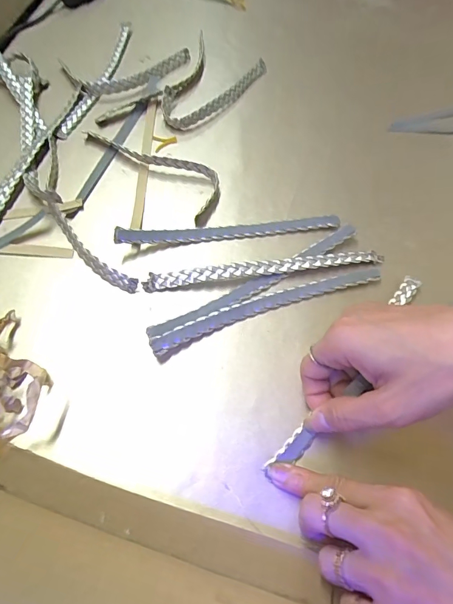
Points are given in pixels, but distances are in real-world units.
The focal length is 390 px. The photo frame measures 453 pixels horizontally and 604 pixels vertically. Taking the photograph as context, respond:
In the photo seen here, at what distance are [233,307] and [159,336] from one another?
0.061 metres

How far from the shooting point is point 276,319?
30.1 cm

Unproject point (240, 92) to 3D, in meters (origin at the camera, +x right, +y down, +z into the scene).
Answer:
(0.014, -0.222, 0.415)

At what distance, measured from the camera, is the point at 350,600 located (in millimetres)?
193

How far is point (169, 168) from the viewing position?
35.6 centimetres

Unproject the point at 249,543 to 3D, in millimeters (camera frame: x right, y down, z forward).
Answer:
(13, 139, 226)

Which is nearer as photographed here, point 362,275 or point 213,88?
point 362,275

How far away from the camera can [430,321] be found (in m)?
0.216

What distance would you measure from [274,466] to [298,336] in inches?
3.78

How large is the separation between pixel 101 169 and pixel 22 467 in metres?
0.256

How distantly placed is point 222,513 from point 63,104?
1.289ft

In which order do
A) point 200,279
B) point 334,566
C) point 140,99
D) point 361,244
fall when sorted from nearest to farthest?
1. point 334,566
2. point 200,279
3. point 361,244
4. point 140,99

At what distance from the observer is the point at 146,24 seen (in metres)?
0.442

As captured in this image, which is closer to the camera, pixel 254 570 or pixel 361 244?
pixel 254 570

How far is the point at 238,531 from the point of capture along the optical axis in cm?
23.0

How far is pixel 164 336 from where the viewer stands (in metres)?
0.278

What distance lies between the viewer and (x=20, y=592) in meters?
0.147

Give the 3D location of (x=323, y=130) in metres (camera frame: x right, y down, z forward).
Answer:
(0.102, -0.178, 0.410)

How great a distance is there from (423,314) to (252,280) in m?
0.128

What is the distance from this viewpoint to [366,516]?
0.194m

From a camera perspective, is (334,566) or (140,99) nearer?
(334,566)

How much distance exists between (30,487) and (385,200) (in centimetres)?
35.5

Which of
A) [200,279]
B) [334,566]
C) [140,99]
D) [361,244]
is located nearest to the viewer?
[334,566]
